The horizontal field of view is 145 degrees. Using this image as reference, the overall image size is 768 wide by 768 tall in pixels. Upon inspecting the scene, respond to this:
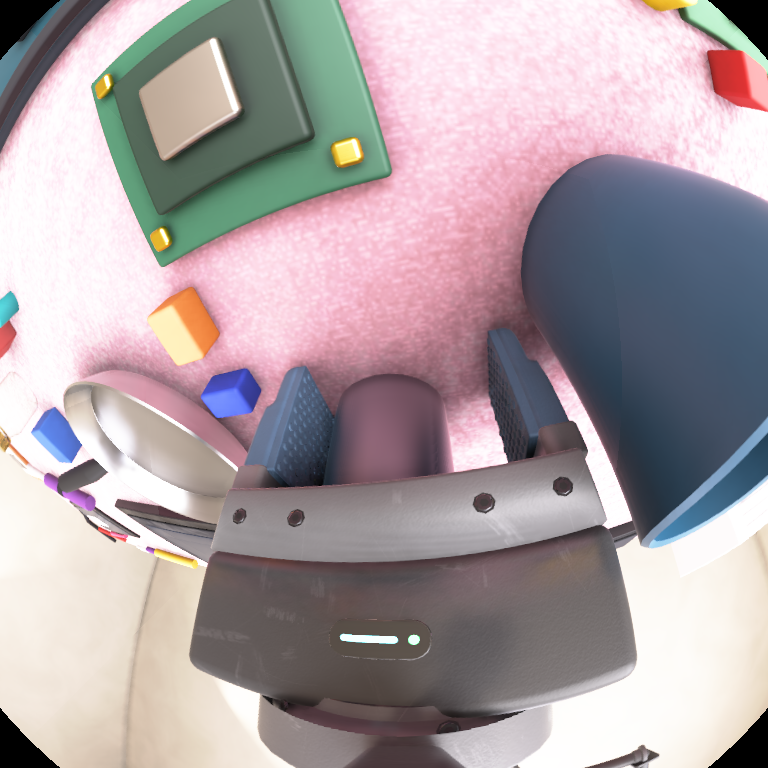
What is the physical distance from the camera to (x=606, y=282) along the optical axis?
0.164 ft

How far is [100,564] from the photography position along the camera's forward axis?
104.5cm

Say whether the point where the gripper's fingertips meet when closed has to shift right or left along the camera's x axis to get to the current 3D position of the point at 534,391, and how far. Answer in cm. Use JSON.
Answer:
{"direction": "right", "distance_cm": 3.7}

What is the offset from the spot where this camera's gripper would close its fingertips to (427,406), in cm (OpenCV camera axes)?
(1.0, 1.0, -0.9)

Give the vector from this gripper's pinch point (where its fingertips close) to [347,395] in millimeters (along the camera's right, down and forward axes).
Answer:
(-24, 6, 2)

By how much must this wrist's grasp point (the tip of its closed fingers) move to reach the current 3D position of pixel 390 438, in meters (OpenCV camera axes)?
(-0.006, 0.020, -0.026)

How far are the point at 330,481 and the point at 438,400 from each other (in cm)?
5.9

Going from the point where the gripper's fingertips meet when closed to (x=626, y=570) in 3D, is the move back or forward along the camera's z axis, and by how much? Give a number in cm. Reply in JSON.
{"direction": "forward", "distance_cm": 77.5}

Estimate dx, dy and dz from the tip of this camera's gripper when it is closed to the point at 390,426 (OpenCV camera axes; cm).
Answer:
(-0.6, 1.7, -2.2)

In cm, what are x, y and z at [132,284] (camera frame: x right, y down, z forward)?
(-11.3, -4.5, 9.8)

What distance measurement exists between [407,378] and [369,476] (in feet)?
0.164

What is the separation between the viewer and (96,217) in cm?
7.3

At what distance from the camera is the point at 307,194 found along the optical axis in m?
0.072

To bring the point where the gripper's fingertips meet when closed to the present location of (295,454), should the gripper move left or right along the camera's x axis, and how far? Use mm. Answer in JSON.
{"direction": "left", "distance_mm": 40}

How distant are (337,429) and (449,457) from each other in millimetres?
46

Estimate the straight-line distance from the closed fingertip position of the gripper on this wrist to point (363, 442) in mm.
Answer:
37

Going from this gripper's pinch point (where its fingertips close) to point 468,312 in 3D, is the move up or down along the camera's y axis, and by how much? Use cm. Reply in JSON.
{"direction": "up", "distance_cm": 2.6}

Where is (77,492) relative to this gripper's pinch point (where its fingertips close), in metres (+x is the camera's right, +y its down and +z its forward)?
(-0.564, 0.198, 0.189)

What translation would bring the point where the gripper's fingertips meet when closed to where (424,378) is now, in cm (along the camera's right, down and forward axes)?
(1.0, -0.1, 0.1)

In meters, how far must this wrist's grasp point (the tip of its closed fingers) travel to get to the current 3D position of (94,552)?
2.268
